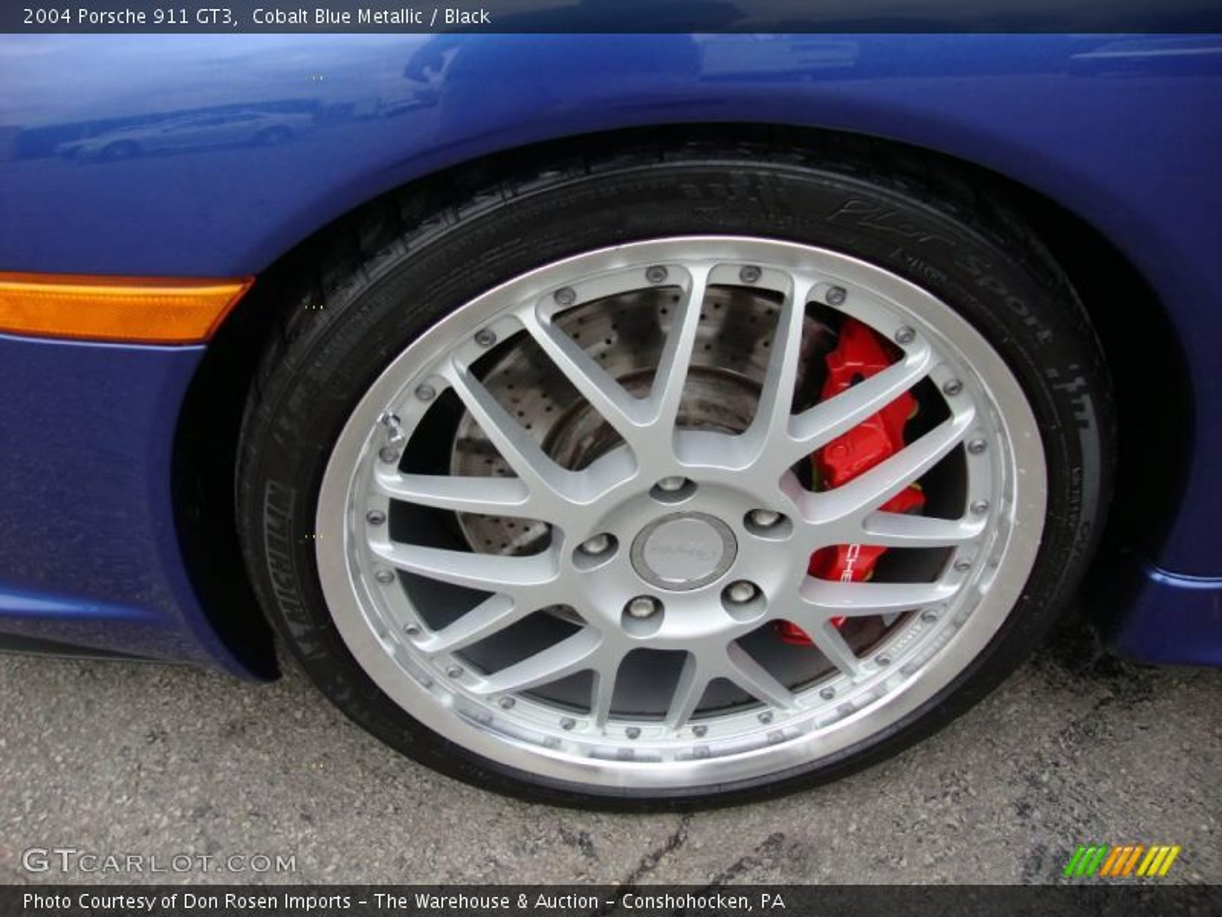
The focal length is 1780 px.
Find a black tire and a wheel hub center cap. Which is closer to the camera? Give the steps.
Black tire: pixel (654, 205), depth ≈ 119.0 cm
Wheel hub center cap: pixel (683, 550), depth ≈ 135.5 cm
Depths: 119.0 < 135.5
Closer: black tire
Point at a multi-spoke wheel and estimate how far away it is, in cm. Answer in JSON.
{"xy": [671, 482], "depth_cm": 131.8}
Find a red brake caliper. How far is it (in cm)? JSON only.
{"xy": [856, 456], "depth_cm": 137.2}
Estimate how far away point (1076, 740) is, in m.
1.534
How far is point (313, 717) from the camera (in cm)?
156.1
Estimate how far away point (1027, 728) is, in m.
1.543
